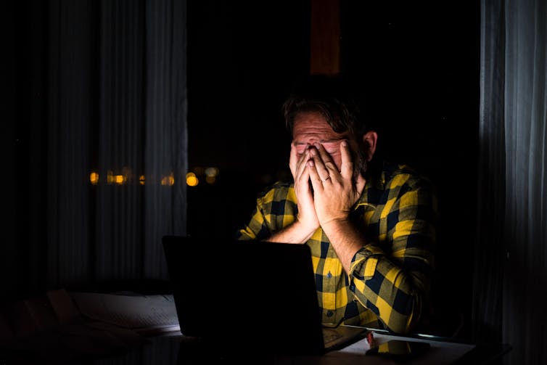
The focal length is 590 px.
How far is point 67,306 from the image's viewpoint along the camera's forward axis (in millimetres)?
1441

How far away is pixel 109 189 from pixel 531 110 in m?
1.58

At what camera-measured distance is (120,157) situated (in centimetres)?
243

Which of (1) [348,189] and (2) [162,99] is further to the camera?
(2) [162,99]

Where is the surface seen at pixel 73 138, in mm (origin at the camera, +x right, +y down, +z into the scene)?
(-754, -164, 2240)

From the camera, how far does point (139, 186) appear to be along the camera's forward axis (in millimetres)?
2514

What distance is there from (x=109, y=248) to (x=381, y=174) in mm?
1186

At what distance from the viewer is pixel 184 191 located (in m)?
2.59

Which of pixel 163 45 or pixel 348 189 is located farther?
pixel 163 45

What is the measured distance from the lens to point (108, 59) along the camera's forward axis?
236 centimetres

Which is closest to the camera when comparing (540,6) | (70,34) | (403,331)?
(403,331)

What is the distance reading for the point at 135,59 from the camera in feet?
8.10

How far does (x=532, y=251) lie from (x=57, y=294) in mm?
1323

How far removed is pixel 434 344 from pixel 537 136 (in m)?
0.84

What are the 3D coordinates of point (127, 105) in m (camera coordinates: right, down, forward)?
(-0.60, -0.32, 2.44)

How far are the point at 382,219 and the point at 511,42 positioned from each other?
0.65 meters

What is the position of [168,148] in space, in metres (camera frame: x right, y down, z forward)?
(-0.45, -0.15, 2.55)

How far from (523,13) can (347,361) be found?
4.00 feet

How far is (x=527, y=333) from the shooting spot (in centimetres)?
177

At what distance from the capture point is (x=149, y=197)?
99.7 inches

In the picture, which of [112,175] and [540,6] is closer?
[540,6]

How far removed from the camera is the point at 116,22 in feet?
7.86

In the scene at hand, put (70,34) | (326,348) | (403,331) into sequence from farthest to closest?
(70,34) → (403,331) → (326,348)
